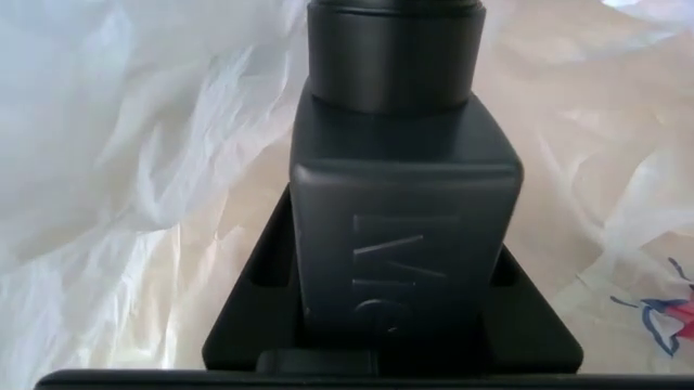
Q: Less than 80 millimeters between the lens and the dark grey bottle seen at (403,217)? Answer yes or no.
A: yes
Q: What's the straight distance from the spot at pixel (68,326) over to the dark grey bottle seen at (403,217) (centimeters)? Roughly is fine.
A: Just about 16 centimeters.
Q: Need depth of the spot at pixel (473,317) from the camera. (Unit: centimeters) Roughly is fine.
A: Somewhere near 7 centimeters.
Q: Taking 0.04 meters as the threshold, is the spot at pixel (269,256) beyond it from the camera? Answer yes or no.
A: yes
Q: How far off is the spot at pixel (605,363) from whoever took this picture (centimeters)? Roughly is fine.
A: It's about 13 centimeters away.
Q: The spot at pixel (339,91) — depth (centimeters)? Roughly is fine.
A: Close to 6 centimeters.
